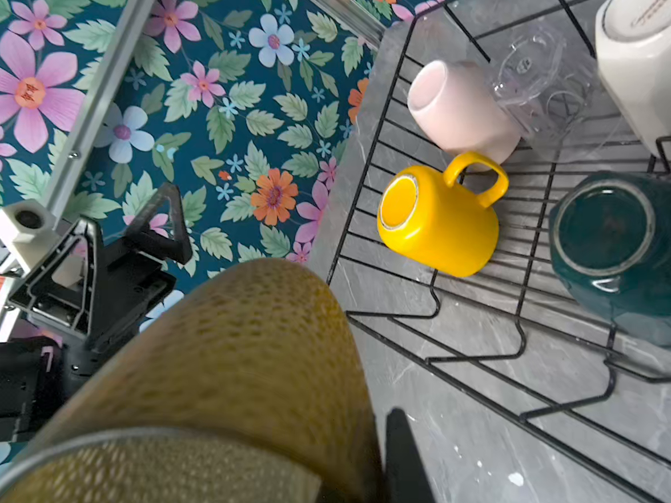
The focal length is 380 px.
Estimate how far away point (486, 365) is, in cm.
37.1
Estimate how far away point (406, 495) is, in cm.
6.4
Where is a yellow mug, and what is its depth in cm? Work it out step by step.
Position in the image: (438, 222)
Edges: (387, 186), (498, 226)
Size in the image = √((498 - 387)² + (226 - 186)²) = 118 px
True size ≈ 11.4 cm
Depth = focal length · true size / size in the image = 380 · 11.4 / 118 = 36.7 cm
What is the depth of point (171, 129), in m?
0.65
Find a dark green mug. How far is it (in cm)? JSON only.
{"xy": [648, 265], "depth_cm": 17.4}
